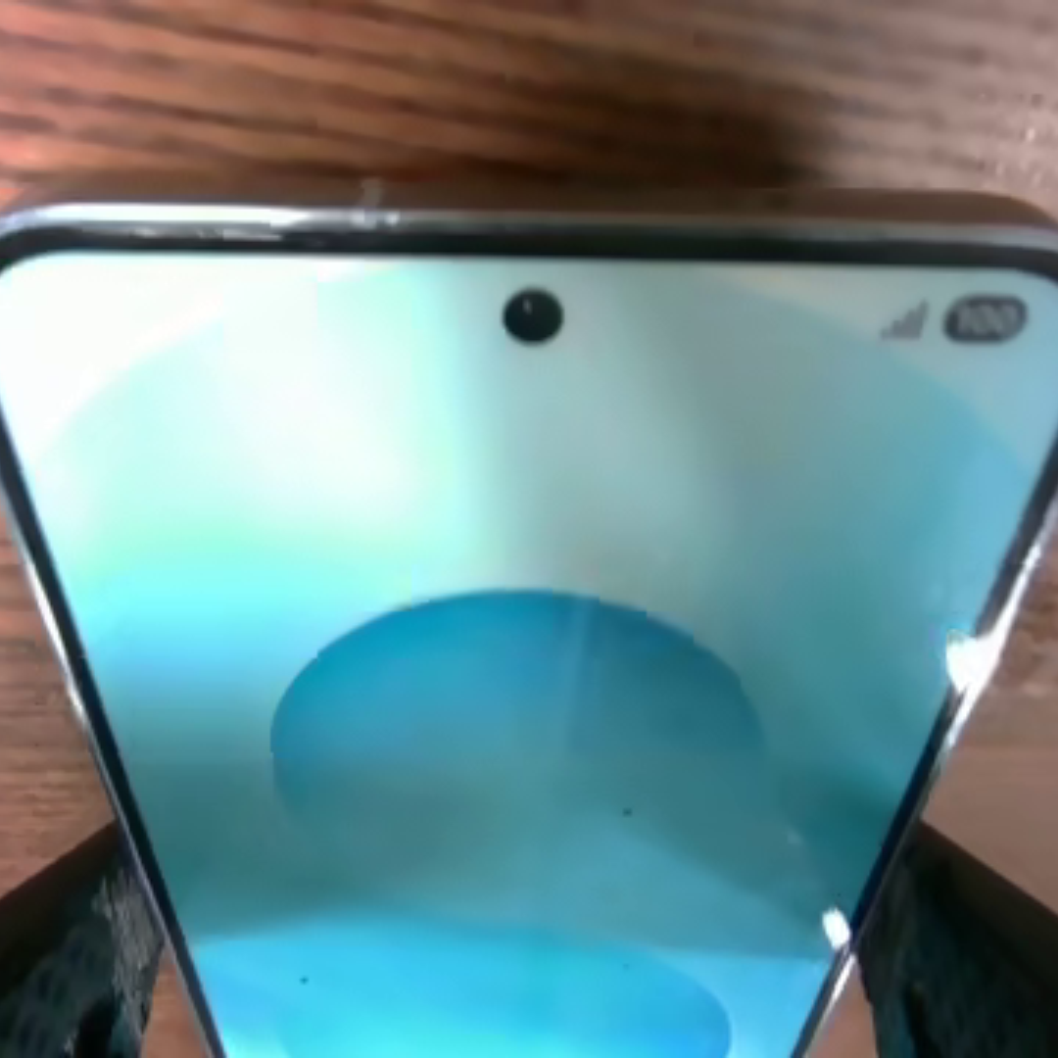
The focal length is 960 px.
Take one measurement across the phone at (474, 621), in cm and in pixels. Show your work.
Actual span ~ 6.7 cm
Edges: (48, 621), (1009, 621)
Apparent span = 1009 - 48 = 961 px
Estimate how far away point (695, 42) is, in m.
0.061
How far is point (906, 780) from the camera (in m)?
0.075
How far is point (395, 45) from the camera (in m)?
0.058
